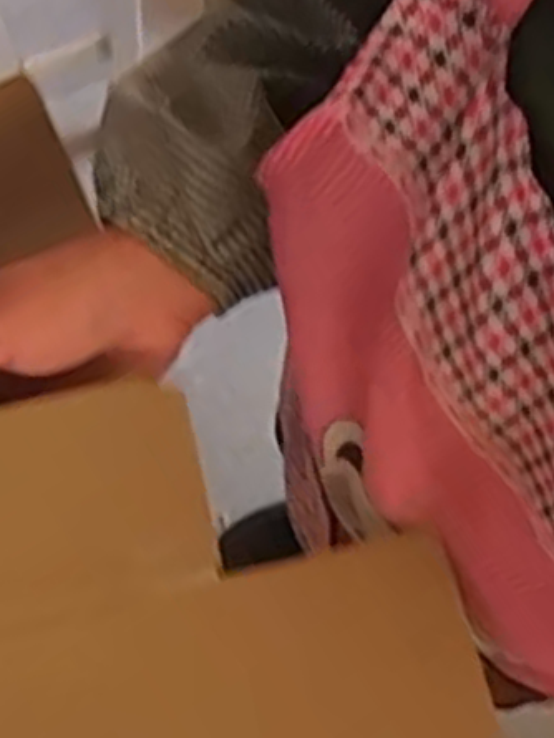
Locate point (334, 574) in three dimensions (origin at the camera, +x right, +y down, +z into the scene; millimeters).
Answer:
(20, 73, 387)

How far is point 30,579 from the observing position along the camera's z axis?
39.0 cm

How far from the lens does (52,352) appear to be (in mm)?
425

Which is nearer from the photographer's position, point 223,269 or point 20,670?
point 20,670

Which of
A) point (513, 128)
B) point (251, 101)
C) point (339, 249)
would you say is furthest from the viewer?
point (251, 101)

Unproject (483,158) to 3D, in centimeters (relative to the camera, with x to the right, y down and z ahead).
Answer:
(5.3, -5.4, 28.5)

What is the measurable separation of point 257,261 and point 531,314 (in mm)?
168

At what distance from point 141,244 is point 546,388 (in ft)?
0.599

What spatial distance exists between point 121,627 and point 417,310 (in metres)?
0.160

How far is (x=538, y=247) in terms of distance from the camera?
278 millimetres

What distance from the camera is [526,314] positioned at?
0.291m

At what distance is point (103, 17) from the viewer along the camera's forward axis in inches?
54.09

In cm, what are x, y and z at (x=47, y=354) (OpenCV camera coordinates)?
(-9.1, -0.6, 42.5)

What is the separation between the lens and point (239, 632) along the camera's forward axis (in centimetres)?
38.6

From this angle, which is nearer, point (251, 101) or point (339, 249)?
point (339, 249)

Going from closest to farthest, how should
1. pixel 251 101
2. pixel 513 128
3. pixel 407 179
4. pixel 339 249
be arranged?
pixel 513 128 < pixel 407 179 < pixel 339 249 < pixel 251 101

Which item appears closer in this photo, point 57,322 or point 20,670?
point 20,670

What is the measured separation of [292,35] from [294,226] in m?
0.097

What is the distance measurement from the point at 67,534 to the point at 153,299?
0.330 ft

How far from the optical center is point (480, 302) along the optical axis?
0.974 feet

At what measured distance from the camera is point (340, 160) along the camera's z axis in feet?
1.089

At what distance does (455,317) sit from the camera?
1.017 ft

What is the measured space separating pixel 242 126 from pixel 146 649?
0.634 ft
